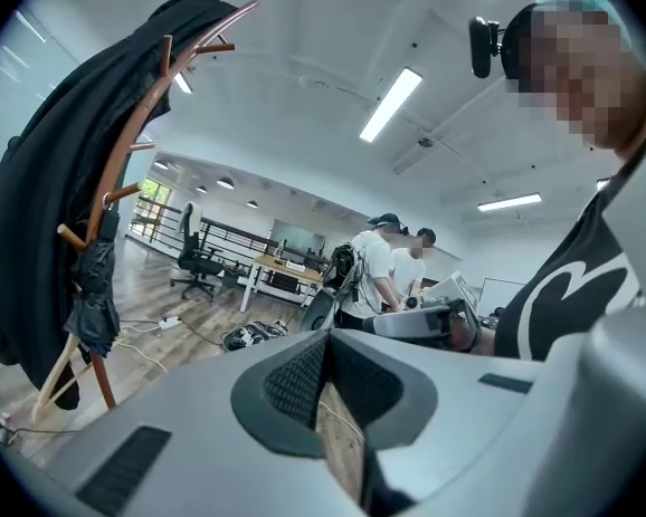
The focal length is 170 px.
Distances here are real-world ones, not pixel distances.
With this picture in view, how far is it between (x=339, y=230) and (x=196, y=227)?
3.219 m

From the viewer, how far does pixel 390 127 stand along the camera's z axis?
7.873 feet

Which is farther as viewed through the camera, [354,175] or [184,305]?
[354,175]

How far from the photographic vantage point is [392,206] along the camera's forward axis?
3.705m

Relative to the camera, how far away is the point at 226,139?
293.4 cm

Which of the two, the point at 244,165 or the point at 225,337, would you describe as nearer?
the point at 225,337

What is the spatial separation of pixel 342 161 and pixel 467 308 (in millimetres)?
3833

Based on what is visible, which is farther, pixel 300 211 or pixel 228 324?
pixel 300 211

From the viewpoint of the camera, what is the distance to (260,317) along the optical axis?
2.355 m

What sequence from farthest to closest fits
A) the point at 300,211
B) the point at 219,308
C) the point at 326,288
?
1. the point at 300,211
2. the point at 219,308
3. the point at 326,288

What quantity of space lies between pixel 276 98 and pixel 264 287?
12.488 ft

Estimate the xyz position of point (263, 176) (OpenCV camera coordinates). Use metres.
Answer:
(-1.281, -1.735, 3.249)

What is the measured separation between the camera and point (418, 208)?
3756 mm

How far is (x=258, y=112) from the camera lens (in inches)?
102.59

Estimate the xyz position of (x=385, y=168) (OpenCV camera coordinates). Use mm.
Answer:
(1418, -2051, 3401)

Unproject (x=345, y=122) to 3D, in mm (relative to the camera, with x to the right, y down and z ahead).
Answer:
(425, -2502, 2540)

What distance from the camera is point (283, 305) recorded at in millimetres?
3162

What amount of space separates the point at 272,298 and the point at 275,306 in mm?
405

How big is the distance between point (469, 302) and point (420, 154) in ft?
11.911

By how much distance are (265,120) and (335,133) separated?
1505 mm

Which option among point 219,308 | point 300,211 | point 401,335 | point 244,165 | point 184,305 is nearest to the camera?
point 401,335

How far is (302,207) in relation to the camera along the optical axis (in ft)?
13.661

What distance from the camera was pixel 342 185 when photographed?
137.97 inches
